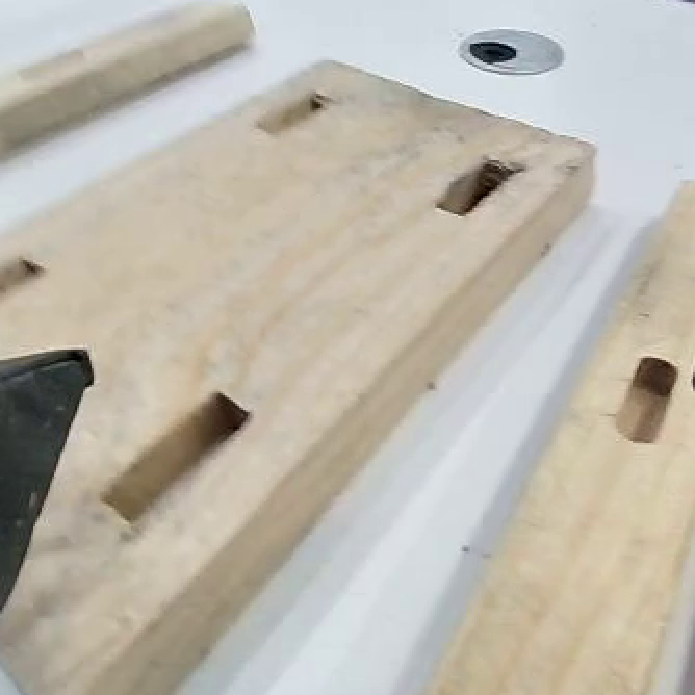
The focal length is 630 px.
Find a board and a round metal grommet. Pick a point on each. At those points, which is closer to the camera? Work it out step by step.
Board: at (267, 284), depth ≈ 18.4 cm
Round metal grommet: at (508, 53), depth ≈ 35.7 cm
Compare the depths: 18.4 < 35.7
Closer to the camera: board
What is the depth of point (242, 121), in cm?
25.3
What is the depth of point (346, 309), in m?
0.177
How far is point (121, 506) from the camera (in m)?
0.140
